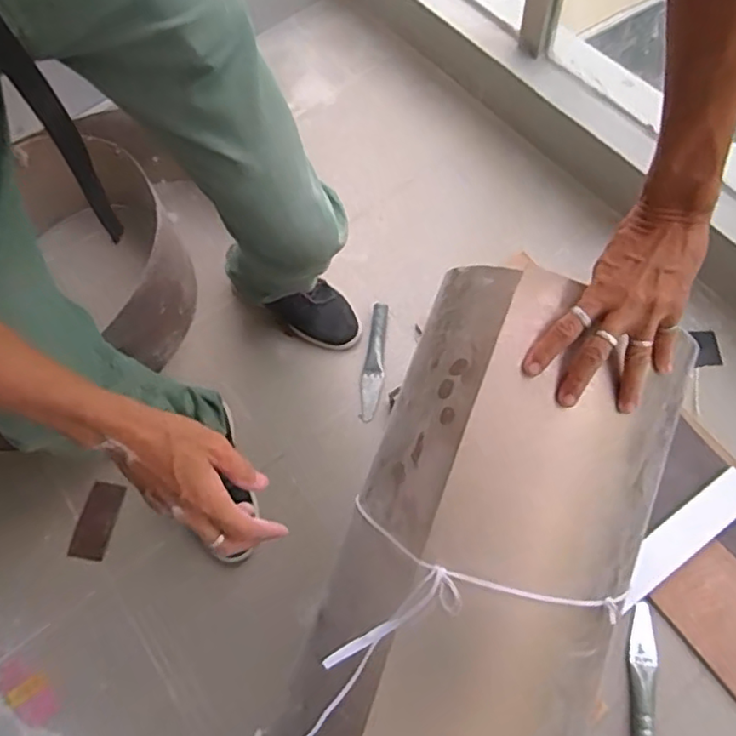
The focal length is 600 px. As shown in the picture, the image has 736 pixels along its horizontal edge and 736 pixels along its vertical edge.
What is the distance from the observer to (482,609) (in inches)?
20.22

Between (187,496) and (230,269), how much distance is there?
0.539m

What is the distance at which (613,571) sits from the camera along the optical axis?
53.4 centimetres

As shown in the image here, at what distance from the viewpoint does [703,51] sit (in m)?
0.352

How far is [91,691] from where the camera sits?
84.0cm

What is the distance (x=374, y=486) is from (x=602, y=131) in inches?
32.20

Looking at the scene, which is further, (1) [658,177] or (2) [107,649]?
(2) [107,649]

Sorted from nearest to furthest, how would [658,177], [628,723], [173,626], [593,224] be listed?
[658,177]
[628,723]
[173,626]
[593,224]

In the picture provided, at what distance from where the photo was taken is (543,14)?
1.067 m

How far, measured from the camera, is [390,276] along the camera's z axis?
110.3 cm

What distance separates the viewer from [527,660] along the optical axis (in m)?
0.521

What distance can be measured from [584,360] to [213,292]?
76.7 centimetres

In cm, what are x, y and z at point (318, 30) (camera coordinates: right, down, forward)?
(-10.8, -74.1, 131.7)

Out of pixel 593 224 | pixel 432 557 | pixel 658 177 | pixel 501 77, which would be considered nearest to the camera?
pixel 658 177

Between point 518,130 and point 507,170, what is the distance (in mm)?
102

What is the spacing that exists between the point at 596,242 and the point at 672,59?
73.0 cm

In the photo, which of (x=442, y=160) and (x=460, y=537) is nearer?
(x=460, y=537)

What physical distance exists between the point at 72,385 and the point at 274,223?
258 mm

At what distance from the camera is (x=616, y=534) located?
0.525m

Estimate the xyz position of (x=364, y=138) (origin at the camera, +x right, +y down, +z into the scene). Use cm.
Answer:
(-0.7, -47.9, 125.2)

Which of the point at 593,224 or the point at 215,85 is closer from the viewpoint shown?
the point at 215,85

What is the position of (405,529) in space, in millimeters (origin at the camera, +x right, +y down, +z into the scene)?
(34, 145, 540)

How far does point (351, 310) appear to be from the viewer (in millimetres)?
1043
